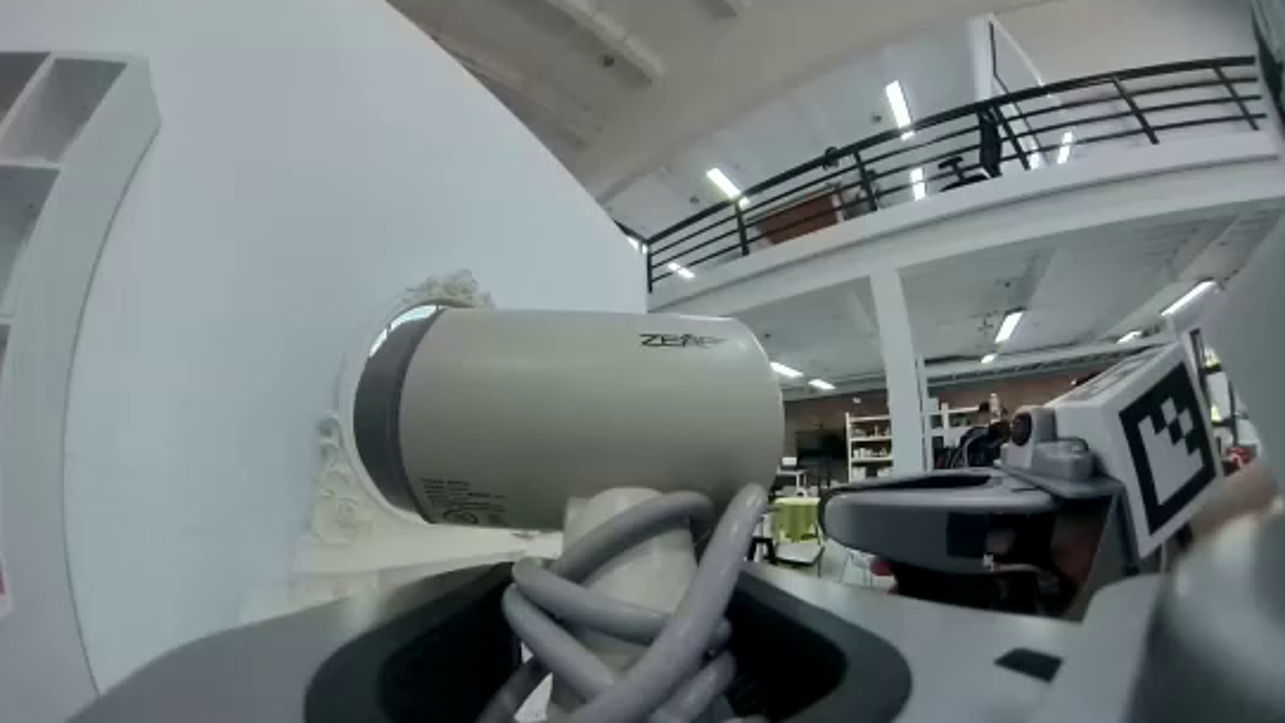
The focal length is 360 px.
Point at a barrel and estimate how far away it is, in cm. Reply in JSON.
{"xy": [567, 416], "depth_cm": 9.7}
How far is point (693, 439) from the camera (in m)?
0.10
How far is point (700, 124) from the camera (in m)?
4.01
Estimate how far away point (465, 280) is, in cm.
100.1
